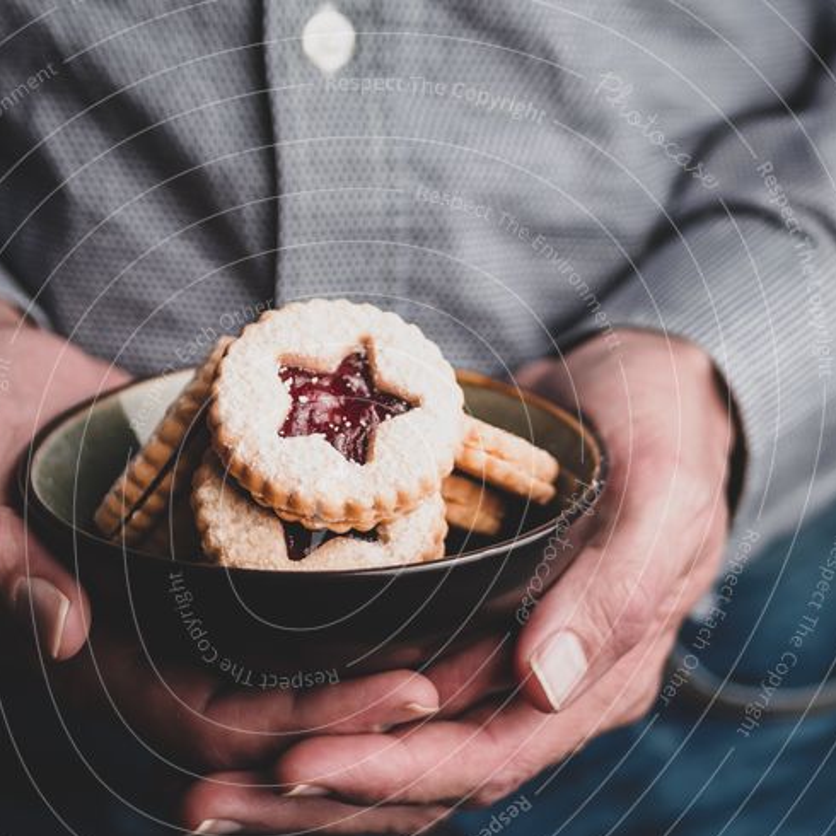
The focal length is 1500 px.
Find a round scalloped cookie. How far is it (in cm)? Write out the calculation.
Location: (313, 456)
Edge pixels: (214, 391), (459, 441)
Span in the image = sqrt((459 - 214)^2 + (441 - 391)^2) = 250 px
Actual span: about 6.1 cm
Distance = focal length * actual span / span in the image = 1500 * 6.1 / 250 = 36.6 cm
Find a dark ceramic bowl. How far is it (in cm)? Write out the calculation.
Location: (304, 601)
Edge pixels: (28, 519), (565, 560)
Span in the image = sqrt((565 - 28)^2 + (560 - 519)^2) = 539 px
Actual span: about 12.7 cm
Distance = focal length * actual span / span in the image = 1500 * 12.7 / 539 = 35.3 cm
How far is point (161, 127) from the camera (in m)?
0.470
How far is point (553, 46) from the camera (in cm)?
47.4
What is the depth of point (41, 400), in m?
0.455
